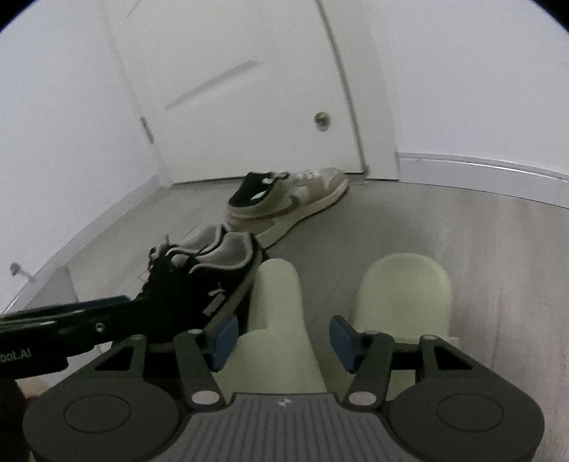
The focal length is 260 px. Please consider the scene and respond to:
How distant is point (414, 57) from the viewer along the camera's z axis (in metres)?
0.298

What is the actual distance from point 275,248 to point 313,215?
96 mm

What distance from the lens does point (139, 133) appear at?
2.815 ft

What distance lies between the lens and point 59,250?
705 millimetres

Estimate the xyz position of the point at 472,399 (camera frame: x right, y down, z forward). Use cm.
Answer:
(4.5, 3.5, 4.3)

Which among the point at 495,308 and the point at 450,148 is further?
the point at 450,148

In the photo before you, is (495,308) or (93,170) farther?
(93,170)

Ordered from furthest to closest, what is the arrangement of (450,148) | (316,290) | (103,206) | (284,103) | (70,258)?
(103,206), (70,258), (284,103), (450,148), (316,290)

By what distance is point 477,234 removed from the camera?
28.2 centimetres

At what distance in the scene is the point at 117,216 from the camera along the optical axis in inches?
33.04

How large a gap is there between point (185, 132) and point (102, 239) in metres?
0.422

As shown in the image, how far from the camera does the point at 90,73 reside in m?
0.612

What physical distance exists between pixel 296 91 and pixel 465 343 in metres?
0.508

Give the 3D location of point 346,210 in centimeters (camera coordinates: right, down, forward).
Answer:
(10.6, -7.0, 41.8)

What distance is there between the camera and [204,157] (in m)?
0.758

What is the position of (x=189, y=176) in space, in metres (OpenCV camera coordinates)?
(-0.319, -0.271, 0.862)

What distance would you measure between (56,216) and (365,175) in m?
0.993

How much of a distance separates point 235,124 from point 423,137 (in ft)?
1.451

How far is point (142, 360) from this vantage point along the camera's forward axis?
0.221 feet

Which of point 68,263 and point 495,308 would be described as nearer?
point 495,308

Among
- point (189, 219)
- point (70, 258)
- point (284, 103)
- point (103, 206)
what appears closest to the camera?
point (284, 103)

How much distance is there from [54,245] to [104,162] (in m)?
0.360

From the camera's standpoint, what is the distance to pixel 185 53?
525 millimetres
